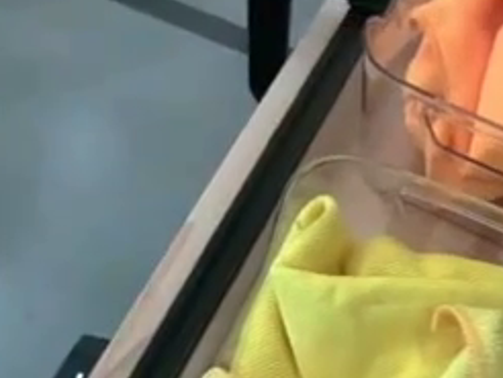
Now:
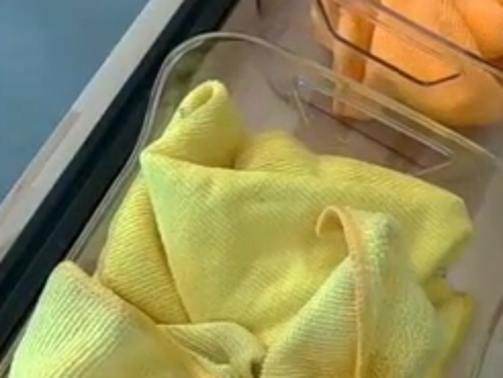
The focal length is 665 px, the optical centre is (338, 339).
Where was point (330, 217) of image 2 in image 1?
[445, 315]
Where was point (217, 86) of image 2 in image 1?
[329, 201]
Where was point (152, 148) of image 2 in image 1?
[279, 261]
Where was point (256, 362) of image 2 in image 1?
out of view
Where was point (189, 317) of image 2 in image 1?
out of view
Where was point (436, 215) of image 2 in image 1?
out of view
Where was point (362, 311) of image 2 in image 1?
out of view
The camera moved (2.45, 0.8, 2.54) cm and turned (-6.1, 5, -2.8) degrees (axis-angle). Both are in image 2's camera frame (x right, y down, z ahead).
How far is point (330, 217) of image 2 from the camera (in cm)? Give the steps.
Match in image 1: (445, 315)
Lens distortion: small
With the camera's turn undone = (445, 315) rotated by (6.1, -5, 2.8) degrees = (390, 248)
Shift in x = 390 - 330 = 60 px
Pixels from centre = 390 - 338 = 52 px
Depth = (focal length * move right - pixels from centre * move ahead) / shift = (665 * 2.45 - 52 * 2.54) / 60 = (1629.25 - 132.08) / 60 = 1497.17 / 60 = 25.0 cm
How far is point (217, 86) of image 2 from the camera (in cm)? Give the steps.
Match in image 1: (329, 201)
Lens distortion: small
With the camera's turn undone = (329, 201) rotated by (6.1, -5, 2.8) degrees = (278, 123)
Shift in x = 278 - 217 = 61 px
Pixels from centre = 278 - 338 = -60 px
Depth = (focal length * move right - pixels from centre * move ahead) / shift = (665 * 2.45 - (-60) * 2.54) / 61 = (1629.25 - (-152.4)) / 61 = 1781.65 / 61 = 29.2 cm
